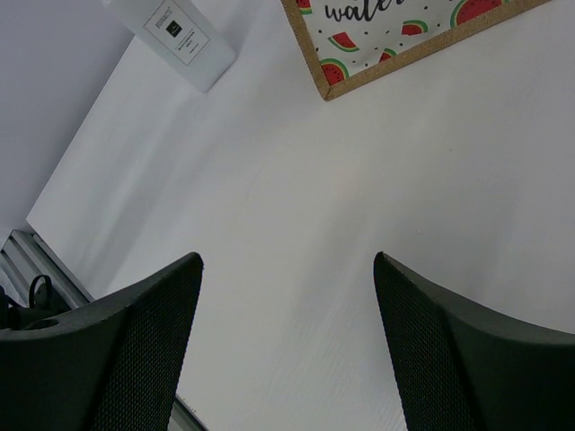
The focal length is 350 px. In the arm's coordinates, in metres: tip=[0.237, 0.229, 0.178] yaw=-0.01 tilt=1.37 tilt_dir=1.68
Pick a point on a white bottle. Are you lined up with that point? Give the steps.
White bottle: pixel (172, 27)
Going straight down, the gripper lands at: (396, 317)
Offset right in the picture ≈ -0.192 m
Offset up in the picture ≈ 0.341 m
Picture right, in the arm's axes = (cos(yaw), sin(yaw)) = (cos(-0.01), sin(-0.01)) = (1.000, -0.010)
Picture up, in the arm's axes = (-sin(yaw), cos(yaw)) = (0.010, 1.000)
Move = offset right · picture right + offset up · picture up = -0.192 · (1.000, -0.010) + 0.341 · (0.010, 1.000) = (-0.189, 0.343) m
New position = tip + move = (0.237, 0.229) + (-0.189, 0.343) = (0.048, 0.572) m
Distance to move = √((-0.189)² + 0.343²) = 0.392 m
Lined up (within 0.02 m)? 0.392 ≥ 0.02, so no
